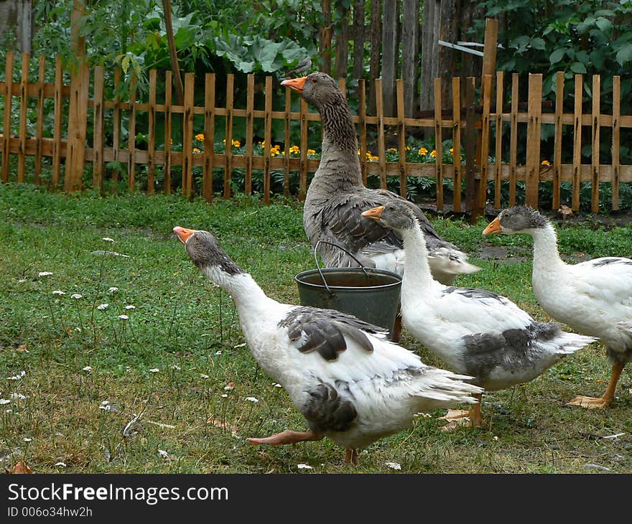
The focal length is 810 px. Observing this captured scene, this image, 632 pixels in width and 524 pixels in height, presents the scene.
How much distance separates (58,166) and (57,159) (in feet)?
0.39

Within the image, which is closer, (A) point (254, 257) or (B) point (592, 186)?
(A) point (254, 257)

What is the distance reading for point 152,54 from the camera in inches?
515

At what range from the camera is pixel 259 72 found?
43.8 feet

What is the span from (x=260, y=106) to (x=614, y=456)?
10217 millimetres

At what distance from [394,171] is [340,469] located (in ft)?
24.0

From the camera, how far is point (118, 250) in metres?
8.66

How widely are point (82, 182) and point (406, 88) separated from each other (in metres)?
5.74

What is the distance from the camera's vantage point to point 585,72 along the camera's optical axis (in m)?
11.6

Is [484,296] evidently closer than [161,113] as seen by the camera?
Yes

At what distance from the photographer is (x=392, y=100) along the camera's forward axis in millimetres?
14047

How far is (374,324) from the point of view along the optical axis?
17.7 ft

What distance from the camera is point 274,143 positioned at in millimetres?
13266

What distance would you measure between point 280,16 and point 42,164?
15.8 ft

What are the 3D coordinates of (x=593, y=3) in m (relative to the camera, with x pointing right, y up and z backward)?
(4.11, 3.84, -12.04)

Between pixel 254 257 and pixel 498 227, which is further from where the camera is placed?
pixel 254 257

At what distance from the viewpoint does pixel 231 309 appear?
6.98 metres

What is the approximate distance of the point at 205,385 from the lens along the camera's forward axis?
525cm

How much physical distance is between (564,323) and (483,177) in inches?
221

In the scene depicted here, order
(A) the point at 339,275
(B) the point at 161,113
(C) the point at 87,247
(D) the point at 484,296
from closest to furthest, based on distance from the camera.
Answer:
(D) the point at 484,296 → (A) the point at 339,275 → (C) the point at 87,247 → (B) the point at 161,113

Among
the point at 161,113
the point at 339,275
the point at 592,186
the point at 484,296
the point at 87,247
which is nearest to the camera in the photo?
the point at 484,296

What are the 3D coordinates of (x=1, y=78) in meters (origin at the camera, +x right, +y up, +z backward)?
(-5.72, 3.33, -14.77)

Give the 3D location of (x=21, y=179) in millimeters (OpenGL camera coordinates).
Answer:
(-4236, 1184, -11703)
